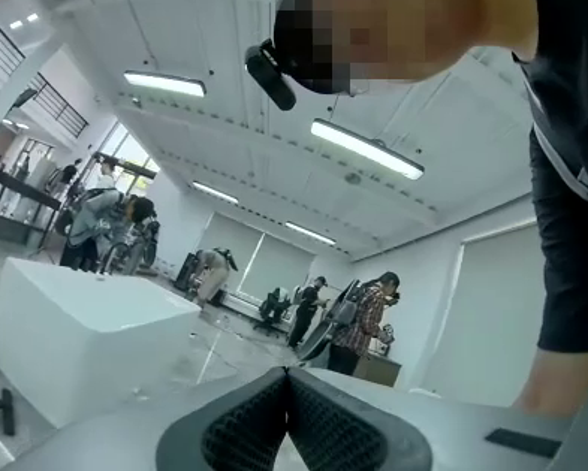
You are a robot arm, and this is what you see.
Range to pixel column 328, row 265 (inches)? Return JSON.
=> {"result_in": 207.3}
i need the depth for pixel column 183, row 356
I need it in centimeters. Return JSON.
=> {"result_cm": 199.0}
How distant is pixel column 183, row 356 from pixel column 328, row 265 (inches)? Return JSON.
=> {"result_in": 151.9}
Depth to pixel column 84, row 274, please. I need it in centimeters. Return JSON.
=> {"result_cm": 118.6}
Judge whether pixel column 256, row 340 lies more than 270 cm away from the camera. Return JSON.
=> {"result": true}
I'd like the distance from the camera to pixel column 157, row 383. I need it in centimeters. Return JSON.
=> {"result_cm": 133.1}
